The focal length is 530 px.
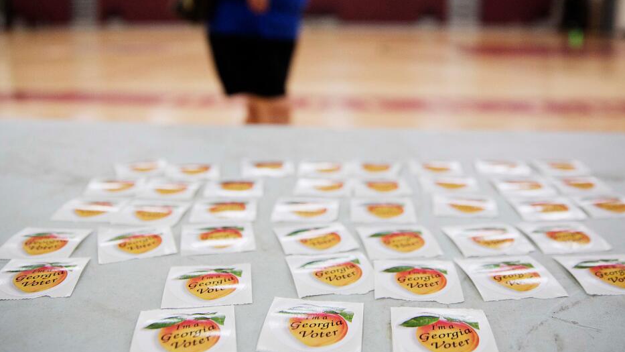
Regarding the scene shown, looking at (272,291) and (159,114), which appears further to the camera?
(159,114)

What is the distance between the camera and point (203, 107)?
321 cm

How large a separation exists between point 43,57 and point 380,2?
871 centimetres

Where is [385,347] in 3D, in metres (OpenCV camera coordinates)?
(0.05, 0.12, 0.38)

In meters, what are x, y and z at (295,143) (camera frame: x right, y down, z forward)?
(-0.03, -0.06, 0.93)

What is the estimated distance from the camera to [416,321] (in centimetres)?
41

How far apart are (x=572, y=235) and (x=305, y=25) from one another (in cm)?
1314

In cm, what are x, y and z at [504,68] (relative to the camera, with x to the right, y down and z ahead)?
(189, -107, 527)

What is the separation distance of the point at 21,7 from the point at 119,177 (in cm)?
1555

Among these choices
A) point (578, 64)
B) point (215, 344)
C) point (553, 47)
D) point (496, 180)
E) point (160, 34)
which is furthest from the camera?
point (160, 34)

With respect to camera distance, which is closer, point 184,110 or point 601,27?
point 184,110

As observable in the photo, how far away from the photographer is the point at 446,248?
53cm

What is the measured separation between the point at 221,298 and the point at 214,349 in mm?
66

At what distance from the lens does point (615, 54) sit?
668cm

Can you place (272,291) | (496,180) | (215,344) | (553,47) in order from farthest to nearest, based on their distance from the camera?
(553,47) > (496,180) > (272,291) > (215,344)

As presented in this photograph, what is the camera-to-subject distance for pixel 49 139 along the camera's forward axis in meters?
0.93

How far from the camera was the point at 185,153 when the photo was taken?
0.87 meters

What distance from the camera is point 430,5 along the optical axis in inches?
505

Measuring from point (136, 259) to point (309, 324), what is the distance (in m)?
0.19

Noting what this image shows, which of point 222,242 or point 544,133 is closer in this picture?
point 222,242

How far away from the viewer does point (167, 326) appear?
0.40 m

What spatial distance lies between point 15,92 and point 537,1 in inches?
467

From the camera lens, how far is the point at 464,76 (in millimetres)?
4655
